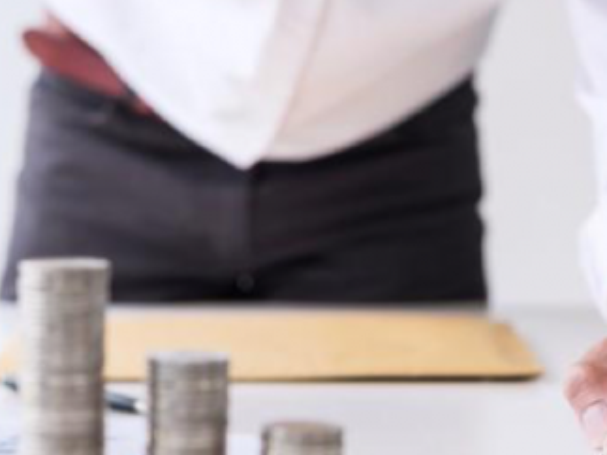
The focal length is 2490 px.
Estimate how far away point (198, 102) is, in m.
1.446
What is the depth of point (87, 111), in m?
1.554
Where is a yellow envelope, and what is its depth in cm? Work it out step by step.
Position in the image: (312, 345)
Edge pixels: (12, 341), (534, 356)
Apparent size = sqrt((534 - 12)^2 + (356 - 341)^2) = 522 px
Real size: about 26.9 cm
Depth = focal length * real size / apparent size = 2490 * 26.9 / 522 = 128.3 cm
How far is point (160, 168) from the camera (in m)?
1.515
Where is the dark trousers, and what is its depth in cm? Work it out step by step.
Position in the image: (256, 209)
Edge pixels: (19, 190), (482, 228)
Apparent size = sqrt((482 - 19)^2 + (228 - 190)^2) = 465 px
Real size: about 28.5 cm
Depth = focal length * real size / apparent size = 2490 * 28.5 / 465 = 152.6 cm
